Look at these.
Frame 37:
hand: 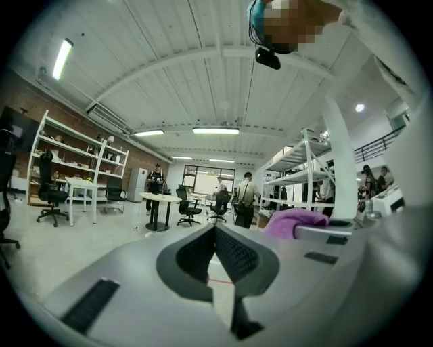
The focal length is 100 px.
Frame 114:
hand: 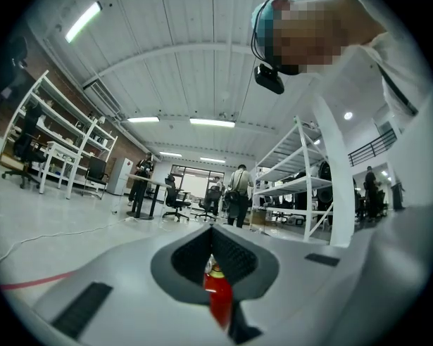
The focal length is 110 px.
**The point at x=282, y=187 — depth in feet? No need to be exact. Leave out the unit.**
5

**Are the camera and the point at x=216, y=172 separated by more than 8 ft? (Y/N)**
Y.

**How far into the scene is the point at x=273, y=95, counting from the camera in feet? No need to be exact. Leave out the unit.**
6

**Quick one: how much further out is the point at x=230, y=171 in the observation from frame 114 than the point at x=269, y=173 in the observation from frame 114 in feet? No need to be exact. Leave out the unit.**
10

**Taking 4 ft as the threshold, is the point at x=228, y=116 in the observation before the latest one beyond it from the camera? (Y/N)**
Y.

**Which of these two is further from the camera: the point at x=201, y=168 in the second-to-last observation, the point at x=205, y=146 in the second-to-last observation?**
point at x=201, y=168 in the second-to-last observation

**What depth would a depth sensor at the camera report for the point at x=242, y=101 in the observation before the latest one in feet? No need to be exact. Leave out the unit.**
6

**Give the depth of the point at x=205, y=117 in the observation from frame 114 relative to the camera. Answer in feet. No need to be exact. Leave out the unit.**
9

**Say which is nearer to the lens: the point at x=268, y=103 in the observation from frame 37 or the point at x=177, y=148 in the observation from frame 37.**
point at x=268, y=103 in the observation from frame 37

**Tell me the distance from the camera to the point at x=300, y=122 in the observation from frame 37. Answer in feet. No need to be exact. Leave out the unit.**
6

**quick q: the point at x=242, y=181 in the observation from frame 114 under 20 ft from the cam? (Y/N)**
Y.

